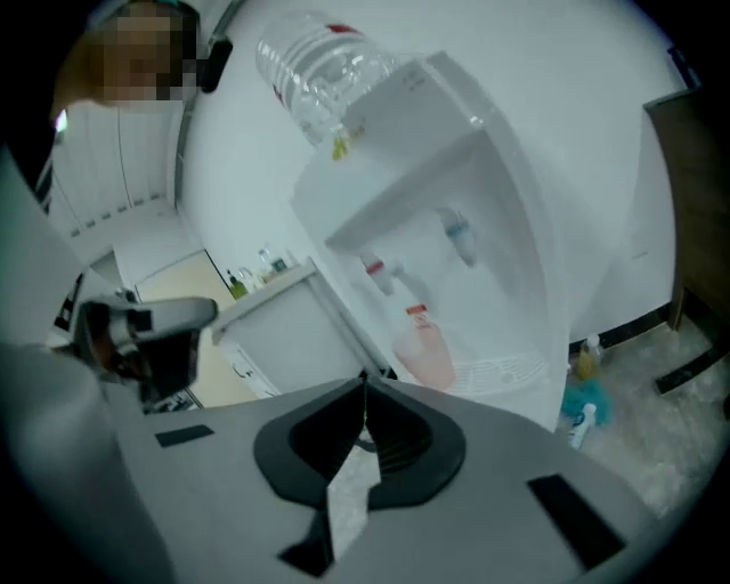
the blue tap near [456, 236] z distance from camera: 18.5 cm
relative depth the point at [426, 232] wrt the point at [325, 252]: -7.1 cm
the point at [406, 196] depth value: 19.1 cm
